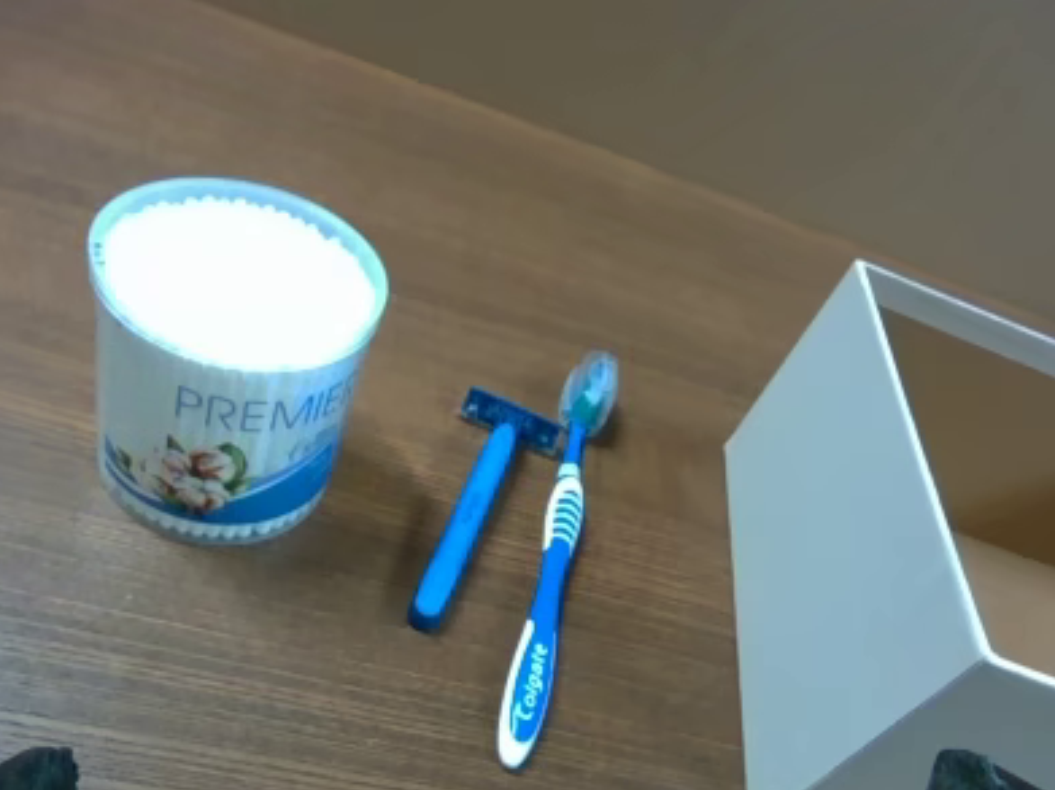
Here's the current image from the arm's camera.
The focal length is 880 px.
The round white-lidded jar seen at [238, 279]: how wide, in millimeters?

About 70 mm

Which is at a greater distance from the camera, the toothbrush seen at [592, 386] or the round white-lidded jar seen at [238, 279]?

The toothbrush

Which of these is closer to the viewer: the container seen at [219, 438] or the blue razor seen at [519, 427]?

The container

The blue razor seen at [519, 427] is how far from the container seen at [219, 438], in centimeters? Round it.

About 14 cm

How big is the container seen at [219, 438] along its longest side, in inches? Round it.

About 4 in

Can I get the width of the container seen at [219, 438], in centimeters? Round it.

About 7 cm

